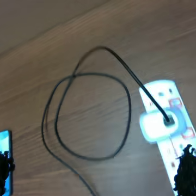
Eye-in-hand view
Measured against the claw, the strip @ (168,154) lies right.
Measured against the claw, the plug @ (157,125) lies right.
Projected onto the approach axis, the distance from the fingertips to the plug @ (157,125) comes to 0.166 m.
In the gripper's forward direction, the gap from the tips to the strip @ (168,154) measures 0.156 m.
